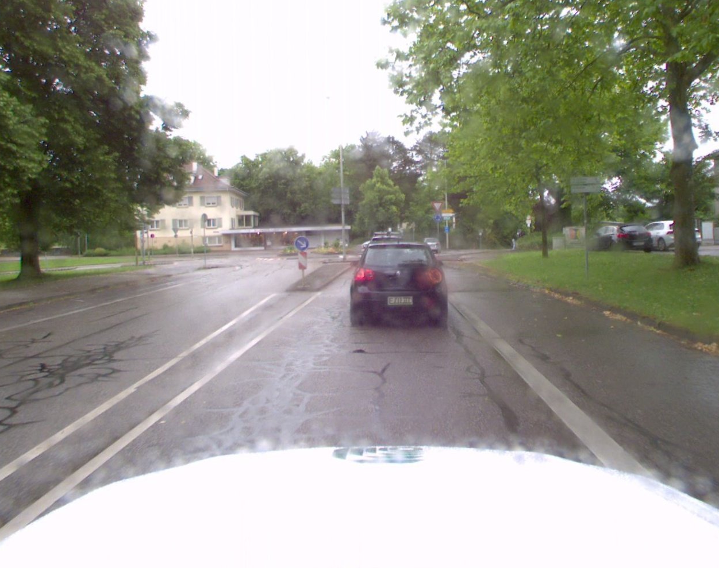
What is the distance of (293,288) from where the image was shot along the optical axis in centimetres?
1616

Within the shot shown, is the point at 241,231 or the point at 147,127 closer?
the point at 147,127

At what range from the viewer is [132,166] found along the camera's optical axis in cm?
2710

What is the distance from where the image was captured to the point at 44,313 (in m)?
14.1

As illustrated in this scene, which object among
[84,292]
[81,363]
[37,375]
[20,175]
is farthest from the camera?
[84,292]

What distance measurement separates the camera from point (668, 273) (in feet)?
47.7

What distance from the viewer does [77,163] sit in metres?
22.2

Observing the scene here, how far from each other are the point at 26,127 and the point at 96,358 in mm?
13992

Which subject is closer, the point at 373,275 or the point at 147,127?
the point at 373,275

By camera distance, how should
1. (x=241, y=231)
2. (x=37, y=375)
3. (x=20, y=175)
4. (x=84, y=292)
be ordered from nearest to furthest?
(x=37, y=375) < (x=20, y=175) < (x=84, y=292) < (x=241, y=231)

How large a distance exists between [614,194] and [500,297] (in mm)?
33186

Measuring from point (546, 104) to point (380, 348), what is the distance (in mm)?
7961

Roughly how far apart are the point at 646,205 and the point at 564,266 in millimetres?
35237

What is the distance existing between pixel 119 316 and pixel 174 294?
17.2 ft

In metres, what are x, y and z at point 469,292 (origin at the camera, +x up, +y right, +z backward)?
(-0.19, 3.03, -15.20)

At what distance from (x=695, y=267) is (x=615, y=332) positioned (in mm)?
7199

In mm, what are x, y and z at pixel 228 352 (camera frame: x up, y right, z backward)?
(-876, -1731, -7581)

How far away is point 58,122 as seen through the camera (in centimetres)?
2106

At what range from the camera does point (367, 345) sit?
7.98 metres

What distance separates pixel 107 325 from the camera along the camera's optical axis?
11173 millimetres

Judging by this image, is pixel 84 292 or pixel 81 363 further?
pixel 84 292

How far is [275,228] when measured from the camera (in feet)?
261

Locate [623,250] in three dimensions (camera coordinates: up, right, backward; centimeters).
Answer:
(156, 1198, -2497)
